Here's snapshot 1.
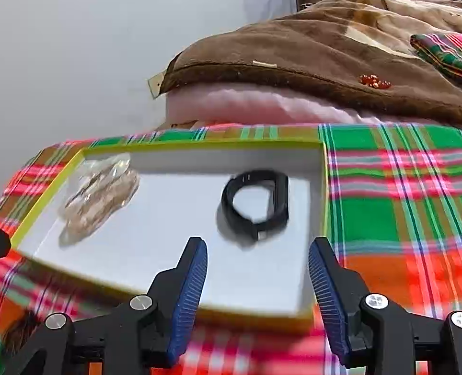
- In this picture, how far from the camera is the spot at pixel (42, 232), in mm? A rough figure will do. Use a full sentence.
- The estimated depth of the spot at pixel (42, 232) from the camera is 269 millimetres.
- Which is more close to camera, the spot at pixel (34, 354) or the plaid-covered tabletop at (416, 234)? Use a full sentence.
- For the spot at pixel (34, 354) versus the plaid-covered tabletop at (416, 234), closer to the camera is the spot at pixel (34, 354).
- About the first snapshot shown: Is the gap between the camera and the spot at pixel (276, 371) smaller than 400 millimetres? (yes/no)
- Yes.
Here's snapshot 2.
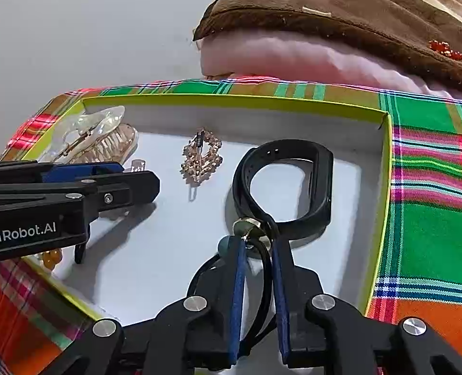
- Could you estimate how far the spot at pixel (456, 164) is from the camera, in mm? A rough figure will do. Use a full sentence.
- The scene depth at the spot at pixel (456, 164) is 144 millimetres.
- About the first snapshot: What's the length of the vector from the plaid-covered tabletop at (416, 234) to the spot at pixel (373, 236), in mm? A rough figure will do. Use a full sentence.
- As the crow flies, the plaid-covered tabletop at (416, 234) to the spot at pixel (373, 236) is 35 millimetres.
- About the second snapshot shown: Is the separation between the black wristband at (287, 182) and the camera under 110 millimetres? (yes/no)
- No.
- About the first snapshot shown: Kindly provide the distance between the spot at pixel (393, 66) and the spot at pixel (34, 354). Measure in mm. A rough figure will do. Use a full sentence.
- distance from the spot at pixel (393, 66) to the spot at pixel (34, 354) is roughly 591 millimetres
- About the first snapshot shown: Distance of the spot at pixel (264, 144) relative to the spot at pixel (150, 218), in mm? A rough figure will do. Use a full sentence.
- The estimated distance from the spot at pixel (264, 144) to the spot at pixel (150, 218) is 121 millimetres.
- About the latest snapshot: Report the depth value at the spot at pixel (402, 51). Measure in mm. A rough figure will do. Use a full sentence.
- As far as I can tell, the spot at pixel (402, 51) is 267 millimetres from the camera.
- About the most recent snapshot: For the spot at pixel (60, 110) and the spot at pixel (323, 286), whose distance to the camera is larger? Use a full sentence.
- Seen from the camera, of the spot at pixel (60, 110) and the spot at pixel (323, 286) the further one is the spot at pixel (60, 110).
